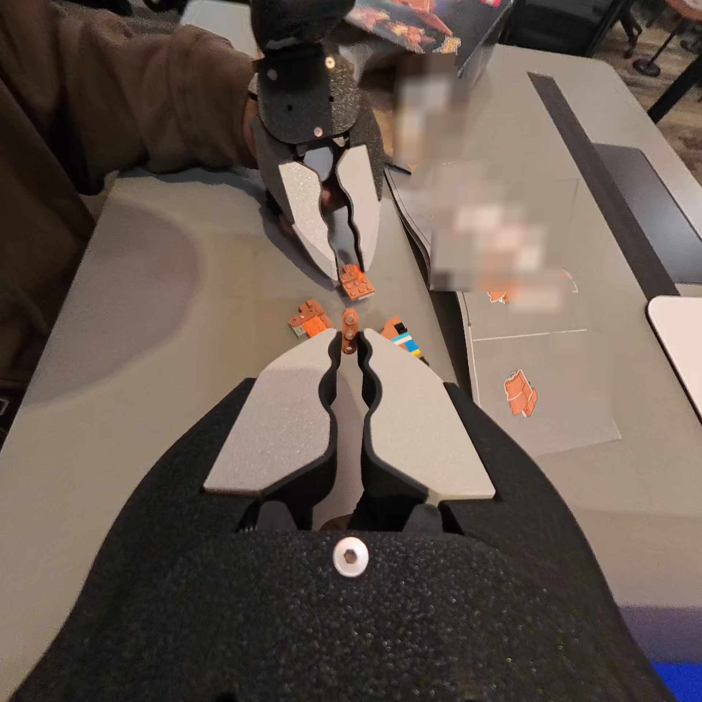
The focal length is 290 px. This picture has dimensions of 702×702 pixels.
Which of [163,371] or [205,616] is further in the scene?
[163,371]

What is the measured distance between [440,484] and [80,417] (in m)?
0.26

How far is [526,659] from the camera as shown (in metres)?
0.04

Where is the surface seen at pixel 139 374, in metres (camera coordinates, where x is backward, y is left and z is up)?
(-0.226, 0.162, -0.018)

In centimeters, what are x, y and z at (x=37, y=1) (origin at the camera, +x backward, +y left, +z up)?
(-22.0, 23.4, 26.1)

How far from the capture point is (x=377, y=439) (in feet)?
0.25

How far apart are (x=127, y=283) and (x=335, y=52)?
24.0 cm

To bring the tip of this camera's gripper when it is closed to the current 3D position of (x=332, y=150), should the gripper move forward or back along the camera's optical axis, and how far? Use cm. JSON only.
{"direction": "forward", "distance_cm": 8.7}

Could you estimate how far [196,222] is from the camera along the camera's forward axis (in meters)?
0.29

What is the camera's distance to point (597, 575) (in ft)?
0.17

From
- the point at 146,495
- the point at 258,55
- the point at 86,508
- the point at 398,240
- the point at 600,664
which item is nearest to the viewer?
the point at 600,664

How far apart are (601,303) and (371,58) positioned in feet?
1.39

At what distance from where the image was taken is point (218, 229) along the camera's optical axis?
291mm

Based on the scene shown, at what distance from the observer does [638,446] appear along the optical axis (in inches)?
9.90

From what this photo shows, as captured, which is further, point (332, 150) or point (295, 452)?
point (332, 150)

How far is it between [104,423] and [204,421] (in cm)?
18.9

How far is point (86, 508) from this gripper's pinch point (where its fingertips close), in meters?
0.20

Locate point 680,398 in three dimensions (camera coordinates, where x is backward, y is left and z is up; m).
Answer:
(-0.276, -0.309, -0.045)

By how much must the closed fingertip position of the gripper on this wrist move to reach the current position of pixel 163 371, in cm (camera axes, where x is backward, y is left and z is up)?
(-8.4, 14.5, -2.4)

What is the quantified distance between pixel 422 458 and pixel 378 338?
0.185ft

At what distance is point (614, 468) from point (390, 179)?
0.36 metres

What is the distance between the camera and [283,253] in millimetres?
290

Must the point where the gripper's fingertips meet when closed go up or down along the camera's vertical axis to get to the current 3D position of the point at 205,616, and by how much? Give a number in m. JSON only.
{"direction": "down", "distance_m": 0.047}

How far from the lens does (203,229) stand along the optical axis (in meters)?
0.29

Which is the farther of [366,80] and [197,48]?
[366,80]

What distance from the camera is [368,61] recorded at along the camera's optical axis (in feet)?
1.30

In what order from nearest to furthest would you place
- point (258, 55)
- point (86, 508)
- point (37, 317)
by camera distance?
1. point (86, 508)
2. point (37, 317)
3. point (258, 55)
